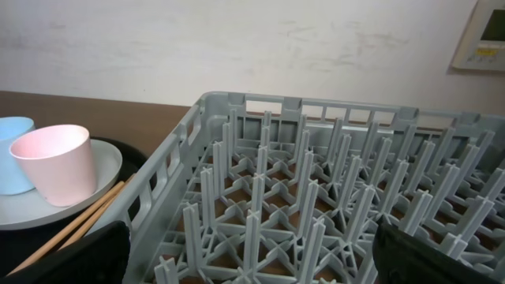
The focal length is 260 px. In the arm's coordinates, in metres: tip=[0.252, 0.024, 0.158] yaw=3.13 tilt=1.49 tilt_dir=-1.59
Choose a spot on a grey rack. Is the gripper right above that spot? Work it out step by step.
Grey rack: pixel (236, 106)
Going straight down, the gripper lands: below the picture
Gap right in the picture ≈ -0.023 m
Gap up in the picture ≈ 0.344 m
Picture right, in the arm's axes = (cos(yaw), sin(yaw)) = (cos(3.13), sin(3.13)) = (-1.000, 0.012)
Picture up, in the arm's axes = (-sin(yaw), cos(yaw)) = (-0.012, -1.000)
Move = gap right * picture right + gap up * picture up = -0.023 * (-1.000, 0.012) + 0.344 * (-0.012, -1.000) = (0.019, -0.344) m
Goal = tip + move = (0.252, 0.024) + (0.019, -0.344) = (0.271, -0.320) m
Length of the move = sqrt(0.019^2 + (-0.344)^2) = 0.345 m
Lined up (within 0.02 m)? 0.345 >= 0.02, so no
